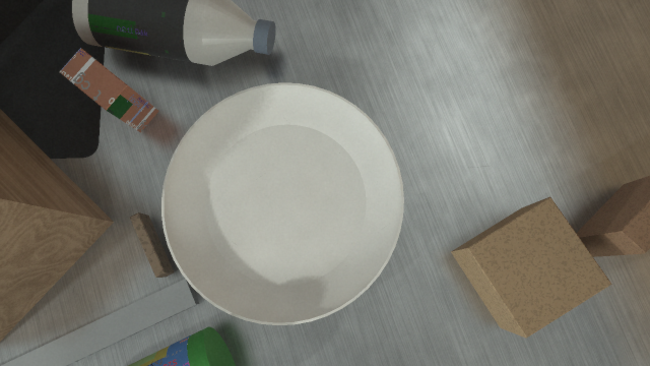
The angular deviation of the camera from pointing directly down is 10°.
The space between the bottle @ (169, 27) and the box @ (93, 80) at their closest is 0.8 inches.
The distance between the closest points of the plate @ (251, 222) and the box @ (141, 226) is 0.5 inches.
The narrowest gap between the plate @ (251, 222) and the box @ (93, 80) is 1.9 inches.
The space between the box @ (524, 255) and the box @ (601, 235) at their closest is 0.8 inches.
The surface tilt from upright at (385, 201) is 59°.
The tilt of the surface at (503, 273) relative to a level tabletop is 0°.
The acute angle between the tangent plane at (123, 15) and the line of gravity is 63°.
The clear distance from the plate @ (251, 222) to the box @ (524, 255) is 2.0 inches.
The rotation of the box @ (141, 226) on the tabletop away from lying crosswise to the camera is 63°.
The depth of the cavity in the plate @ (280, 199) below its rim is 1.0 inches.
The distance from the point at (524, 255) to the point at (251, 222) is 9.4 inches.
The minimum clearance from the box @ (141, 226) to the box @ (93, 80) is 3.2 inches.
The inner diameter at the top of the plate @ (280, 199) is 8.4 inches.
